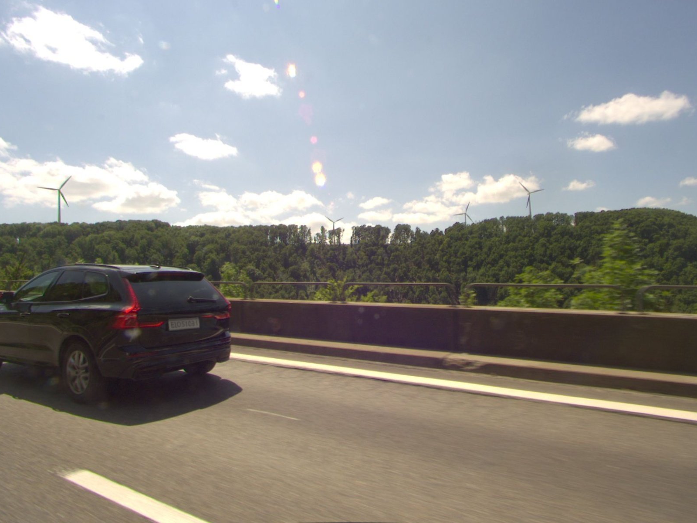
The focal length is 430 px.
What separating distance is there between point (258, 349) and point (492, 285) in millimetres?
4597

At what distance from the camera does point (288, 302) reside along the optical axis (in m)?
9.12

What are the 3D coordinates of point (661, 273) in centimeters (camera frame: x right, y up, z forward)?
(1120, -40, 1536)

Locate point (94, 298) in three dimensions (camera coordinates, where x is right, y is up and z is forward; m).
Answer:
(-3.03, -0.42, 5.09)

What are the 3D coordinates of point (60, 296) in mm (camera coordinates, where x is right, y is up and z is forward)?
(-3788, -441, 5613)

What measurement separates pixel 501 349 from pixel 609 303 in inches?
228

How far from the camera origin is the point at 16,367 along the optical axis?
664cm

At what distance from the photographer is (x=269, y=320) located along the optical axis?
9331 millimetres

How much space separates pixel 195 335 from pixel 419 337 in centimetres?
407

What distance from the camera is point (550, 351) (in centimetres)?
643

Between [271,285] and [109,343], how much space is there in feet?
16.6

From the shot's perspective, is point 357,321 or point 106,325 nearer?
point 106,325

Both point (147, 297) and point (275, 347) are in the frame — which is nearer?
point (147, 297)

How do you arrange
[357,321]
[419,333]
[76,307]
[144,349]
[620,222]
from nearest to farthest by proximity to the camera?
[144,349] < [76,307] < [419,333] < [357,321] < [620,222]

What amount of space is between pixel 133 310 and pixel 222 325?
105 centimetres

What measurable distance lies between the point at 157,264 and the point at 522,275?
14726 millimetres

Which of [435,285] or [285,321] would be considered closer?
[435,285]

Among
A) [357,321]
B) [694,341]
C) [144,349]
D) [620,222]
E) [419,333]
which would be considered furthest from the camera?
[620,222]

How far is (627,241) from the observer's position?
35.1ft

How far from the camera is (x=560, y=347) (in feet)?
20.8

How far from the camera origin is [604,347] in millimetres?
6086

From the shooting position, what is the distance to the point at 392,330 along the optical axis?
7.78 m

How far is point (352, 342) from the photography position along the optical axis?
8229 mm
